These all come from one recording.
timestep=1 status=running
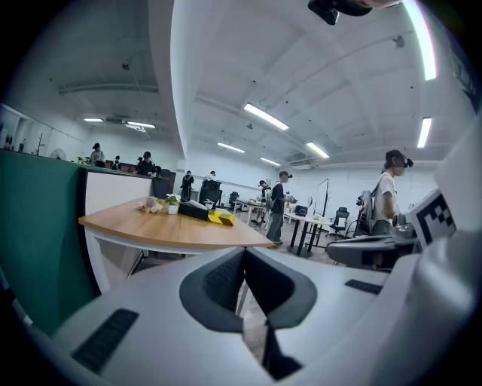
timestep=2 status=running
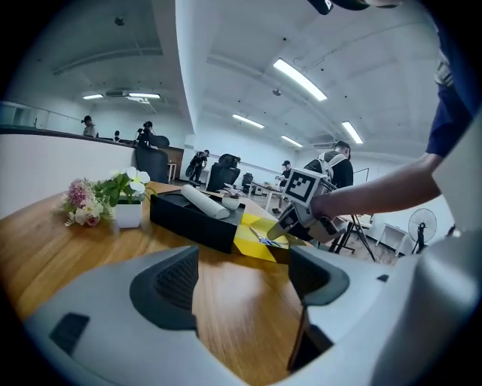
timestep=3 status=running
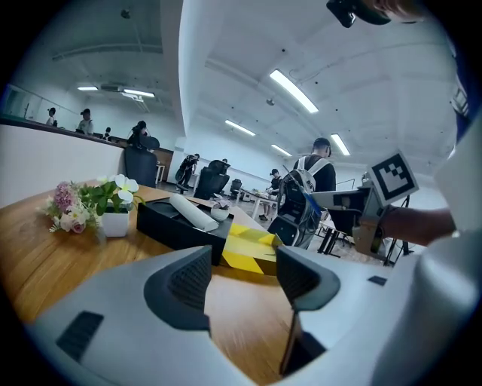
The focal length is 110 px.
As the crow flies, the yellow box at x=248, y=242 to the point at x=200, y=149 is 15.7 ft.
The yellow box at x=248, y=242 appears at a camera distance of 1.3 ft.
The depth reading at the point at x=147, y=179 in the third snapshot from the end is 3.5 ft.
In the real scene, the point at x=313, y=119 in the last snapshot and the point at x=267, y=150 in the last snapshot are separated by 9.2 ft, point to point.
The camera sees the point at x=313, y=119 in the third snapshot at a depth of 9.5 ft.
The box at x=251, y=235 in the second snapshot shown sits 1.2 ft from the camera.
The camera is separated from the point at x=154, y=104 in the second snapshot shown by 10.0 ft.
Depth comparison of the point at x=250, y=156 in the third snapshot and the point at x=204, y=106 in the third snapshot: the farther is the point at x=250, y=156 in the third snapshot.
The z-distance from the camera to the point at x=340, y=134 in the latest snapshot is 9.8 ft.
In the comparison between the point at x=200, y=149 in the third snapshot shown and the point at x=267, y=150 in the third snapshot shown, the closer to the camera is the point at x=200, y=149 in the third snapshot shown.
